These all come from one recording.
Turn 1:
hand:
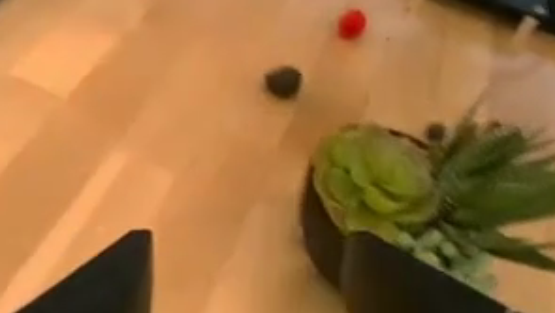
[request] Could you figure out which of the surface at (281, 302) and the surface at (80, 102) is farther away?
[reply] The surface at (80, 102)
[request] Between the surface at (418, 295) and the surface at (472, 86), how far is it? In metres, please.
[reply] 0.492 meters
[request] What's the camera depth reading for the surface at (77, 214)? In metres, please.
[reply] 0.341 meters
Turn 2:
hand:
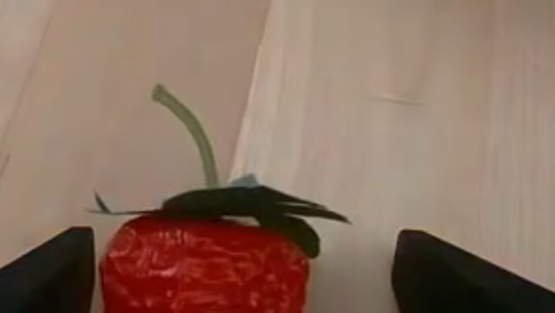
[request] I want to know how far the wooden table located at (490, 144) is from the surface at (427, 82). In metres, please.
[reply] 0.018 meters
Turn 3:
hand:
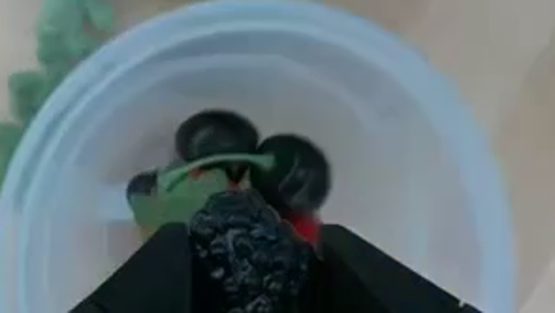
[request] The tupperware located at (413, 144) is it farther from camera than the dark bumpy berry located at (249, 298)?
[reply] Yes
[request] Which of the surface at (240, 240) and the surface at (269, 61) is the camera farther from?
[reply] The surface at (269, 61)
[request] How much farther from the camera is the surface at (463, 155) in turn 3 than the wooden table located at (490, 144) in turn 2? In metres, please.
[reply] 0.021 meters
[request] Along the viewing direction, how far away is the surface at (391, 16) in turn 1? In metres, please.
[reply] 0.594 meters
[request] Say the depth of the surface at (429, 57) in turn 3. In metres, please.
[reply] 0.233 meters
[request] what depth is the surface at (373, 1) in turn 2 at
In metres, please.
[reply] 0.141 meters
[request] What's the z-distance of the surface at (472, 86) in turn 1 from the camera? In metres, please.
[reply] 0.548 meters
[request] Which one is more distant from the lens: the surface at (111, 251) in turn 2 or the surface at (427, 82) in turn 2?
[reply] The surface at (427, 82) in turn 2
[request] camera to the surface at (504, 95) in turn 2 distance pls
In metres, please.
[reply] 0.133 meters
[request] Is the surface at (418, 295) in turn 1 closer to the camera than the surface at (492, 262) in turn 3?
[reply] Yes
